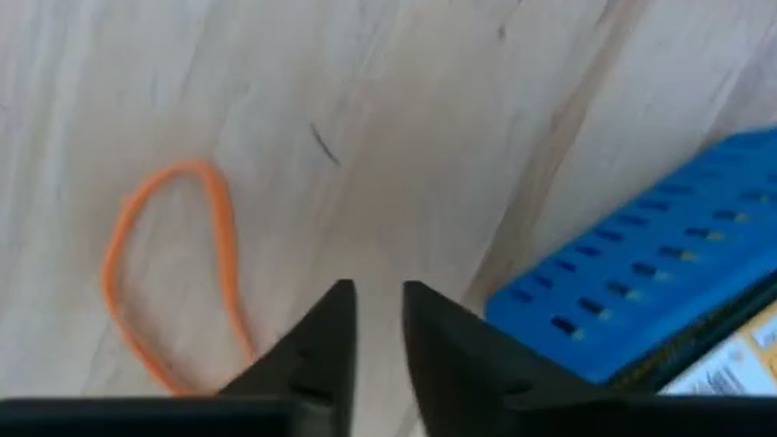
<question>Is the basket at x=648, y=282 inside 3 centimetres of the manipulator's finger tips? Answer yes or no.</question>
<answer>No.</answer>
